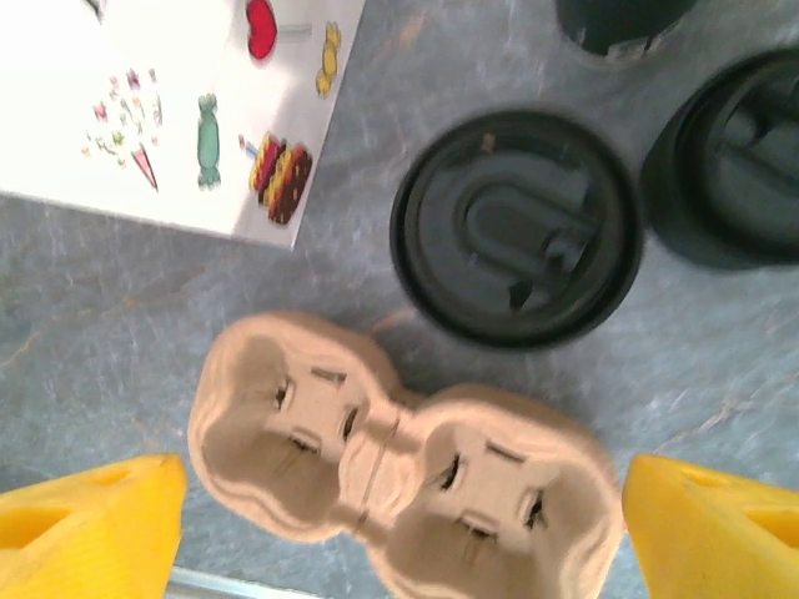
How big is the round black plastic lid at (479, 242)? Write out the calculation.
Physical span ~ 8.4 cm
Edges: (397, 270), (631, 192)
Apparent span = sqrt((631 - 397)**2 + (270 - 192)**2) = 247 px
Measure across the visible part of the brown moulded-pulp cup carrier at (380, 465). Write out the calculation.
Physical span ~ 21.2 cm
Edges: (197, 395), (613, 554)
Apparent span = sqrt((613 - 197)**2 + (554 - 395)**2) = 445 px
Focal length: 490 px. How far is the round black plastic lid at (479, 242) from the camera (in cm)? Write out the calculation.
Distance from the camera = focal length * physical span / apparent span = 490 * 8.4 / 247 = 16.7 cm
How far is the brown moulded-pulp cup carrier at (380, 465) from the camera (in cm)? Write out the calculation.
Distance from the camera = focal length * physical span / apparent span = 490 * 21.2 / 445 = 23.3 cm
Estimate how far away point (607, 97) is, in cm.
26.6
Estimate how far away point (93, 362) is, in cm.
36.2
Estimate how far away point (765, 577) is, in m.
0.06
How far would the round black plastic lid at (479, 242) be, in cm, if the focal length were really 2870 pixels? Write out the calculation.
Distance from the camera = focal length * physical span / apparent span = 2870 * 8.4 / 247 = 97.6 cm
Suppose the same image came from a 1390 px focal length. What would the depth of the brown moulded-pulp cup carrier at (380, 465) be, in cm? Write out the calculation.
Distance from the camera = focal length * physical span / apparent span = 1390 * 21.2 / 445 = 66.2 cm
